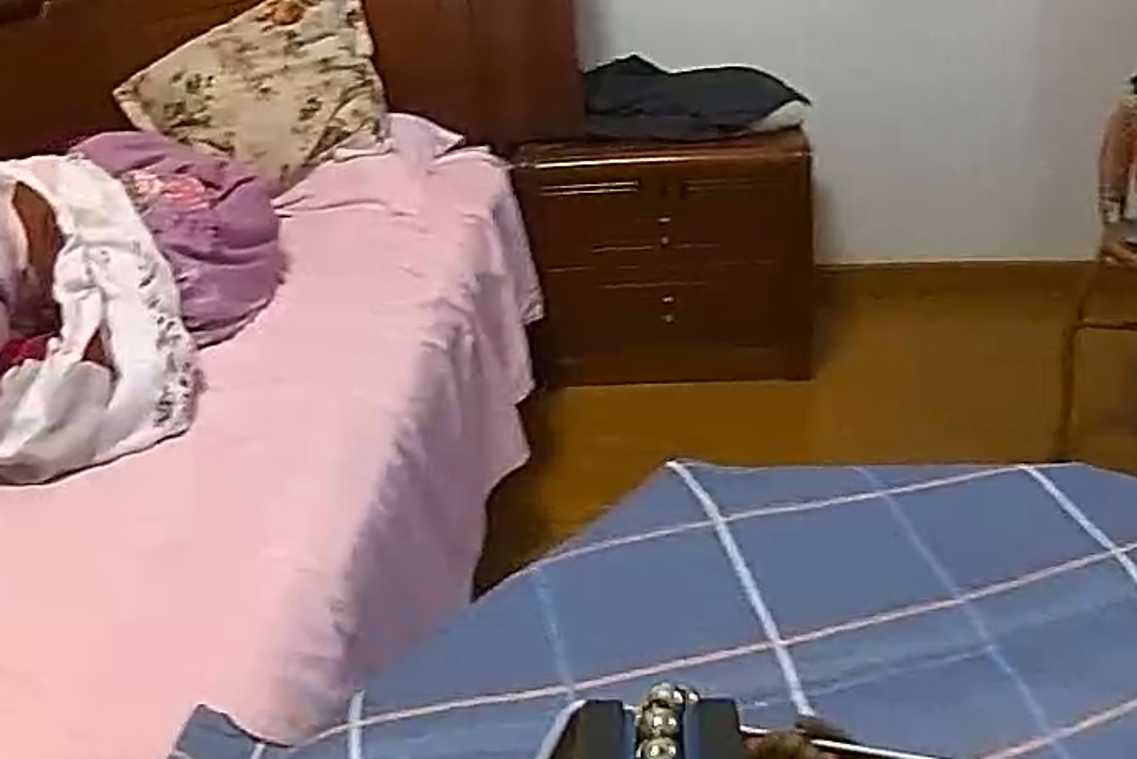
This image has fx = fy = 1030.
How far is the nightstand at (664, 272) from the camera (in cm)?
195.1
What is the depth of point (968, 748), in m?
0.387
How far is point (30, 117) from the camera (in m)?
1.753
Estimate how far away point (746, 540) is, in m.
0.498
